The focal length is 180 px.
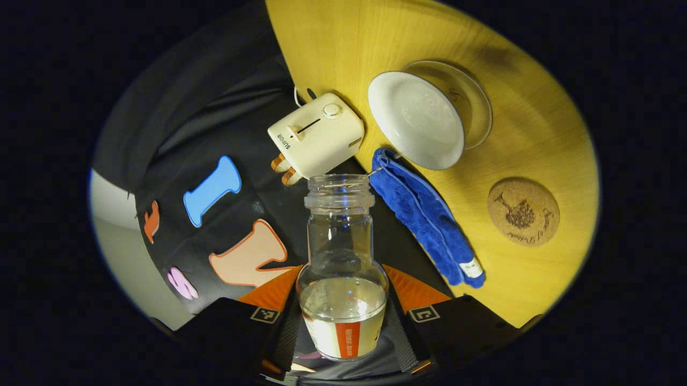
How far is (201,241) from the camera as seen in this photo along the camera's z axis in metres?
0.430

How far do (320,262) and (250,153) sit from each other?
1.676 ft

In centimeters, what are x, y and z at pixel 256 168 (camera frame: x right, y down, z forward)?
(-26.8, -9.2, 47.5)

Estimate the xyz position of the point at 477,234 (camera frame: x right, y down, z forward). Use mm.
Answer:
(210, 70, 203)

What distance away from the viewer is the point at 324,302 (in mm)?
76

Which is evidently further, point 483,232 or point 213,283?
point 213,283

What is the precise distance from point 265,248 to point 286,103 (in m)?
0.517

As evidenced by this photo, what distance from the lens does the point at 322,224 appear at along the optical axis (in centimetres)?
8.7

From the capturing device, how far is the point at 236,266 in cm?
40.5

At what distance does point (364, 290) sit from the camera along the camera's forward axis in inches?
3.09

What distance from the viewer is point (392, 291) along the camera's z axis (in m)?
0.085

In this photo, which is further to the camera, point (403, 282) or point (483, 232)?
point (483, 232)

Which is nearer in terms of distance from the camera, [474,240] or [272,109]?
[474,240]

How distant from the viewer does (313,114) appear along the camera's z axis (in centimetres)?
27.8

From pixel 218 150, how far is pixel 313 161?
39.6 cm

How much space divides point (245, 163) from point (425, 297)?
564mm

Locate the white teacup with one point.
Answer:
[416, 126]

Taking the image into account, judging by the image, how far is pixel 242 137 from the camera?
1.479ft

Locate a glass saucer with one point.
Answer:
(474,102)
